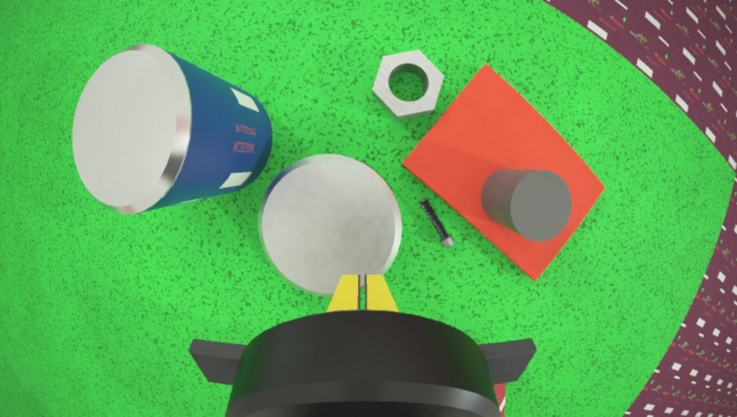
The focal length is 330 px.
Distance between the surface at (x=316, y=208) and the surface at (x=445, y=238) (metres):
0.086
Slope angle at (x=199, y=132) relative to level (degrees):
90
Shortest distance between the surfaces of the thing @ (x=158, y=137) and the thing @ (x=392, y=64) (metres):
0.069
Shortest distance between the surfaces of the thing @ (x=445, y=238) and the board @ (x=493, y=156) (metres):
0.006
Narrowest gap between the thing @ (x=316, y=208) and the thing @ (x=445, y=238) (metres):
0.014
